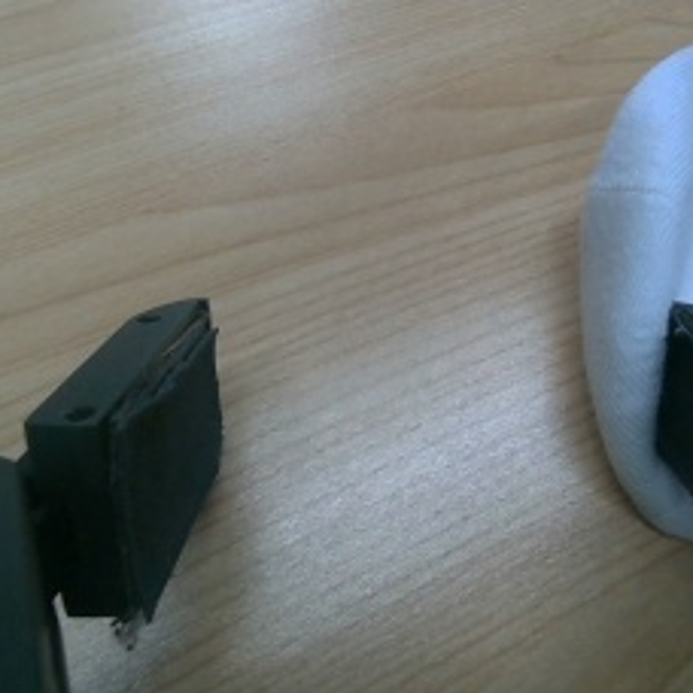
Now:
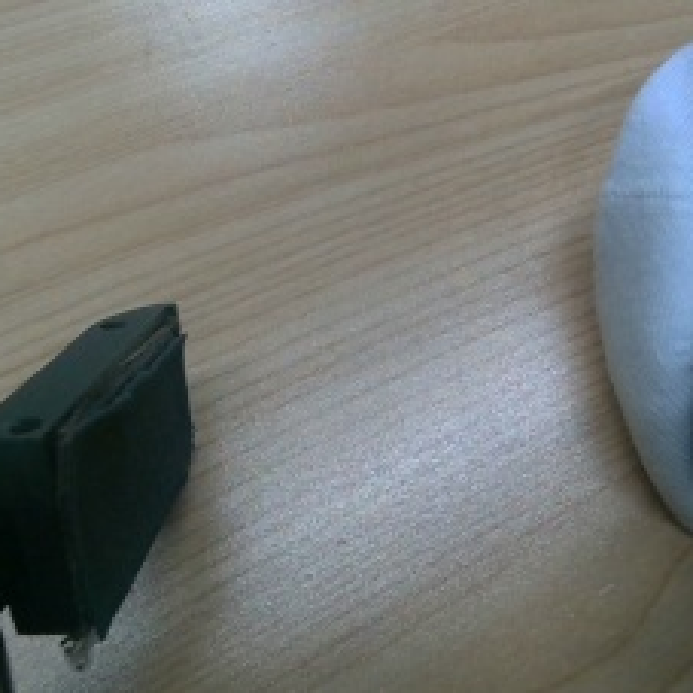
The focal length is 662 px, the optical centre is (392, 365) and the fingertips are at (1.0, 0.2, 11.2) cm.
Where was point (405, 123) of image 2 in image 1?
[385, 196]
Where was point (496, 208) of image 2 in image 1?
[476, 287]
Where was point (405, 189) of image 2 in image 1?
[384, 269]
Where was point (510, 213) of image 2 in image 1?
[491, 293]
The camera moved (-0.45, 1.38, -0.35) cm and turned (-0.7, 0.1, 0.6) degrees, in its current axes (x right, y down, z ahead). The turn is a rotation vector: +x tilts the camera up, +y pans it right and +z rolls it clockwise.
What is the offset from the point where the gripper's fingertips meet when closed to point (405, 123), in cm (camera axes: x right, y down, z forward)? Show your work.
Match in image 1: (385, 196)
Lens distortion: small
Without the rotation = (385, 196) rotated by (0.7, -0.1, -0.6) degrees = (382, 187)
Shift in y = 187 - 123 = 64 px
Pixels from centre = 187 - 365 = -178 px
Depth = (focal length * move down - pixels from centre * move ahead) / shift = (662 * 1.38 - (-178) * (-0.35)) / 64 = (913.56 - 62.3) / 64 = 851.26 / 64 = 13.3 cm
Right of the camera = (x - centre x) * depth / focal length = (405 - 392) * 13.3 / 662 = 0.3 cm
Down from the camera = (y - centre y) * depth / focal length = (123 - 365) * 13.3 / 662 = -4.9 cm
From the fingertips = (right, down, depth) - fingertips = (0.3, -4.9, 13.3) - (1.0, 0.2, 11.2) = (-0.7, -5.1, 2.1) cm
Would the fingertips close on that exact spot? no
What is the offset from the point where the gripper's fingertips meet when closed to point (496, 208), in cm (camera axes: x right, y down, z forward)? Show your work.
Match in image 1: (476, 287)
Lens distortion: small
Without the rotation = (476, 287) rotated by (0.7, -0.1, -0.6) degrees = (474, 278)
Shift in y = 278 - 208 = 70 px
Pixels from centre = 278 - 365 = -87 px
Depth = (focal length * move down - pixels from centre * move ahead) / shift = (662 * 1.38 - (-87) * (-0.35)) / 70 = (913.56 - 30.45) / 70 = 883.11 / 70 = 12.6 cm
Right of the camera = (x - centre x) * depth / focal length = (496 - 392) * 12.6 / 662 = 2.0 cm
Down from the camera = (y - centre y) * depth / focal length = (208 - 365) * 12.6 / 662 = -3.0 cm
From the fingertips = (right, down, depth) - fingertips = (2.0, -3.0, 12.6) - (1.0, 0.2, 11.2) = (1.0, -3.2, 1.4) cm
Would the fingertips close on that exact spot? no
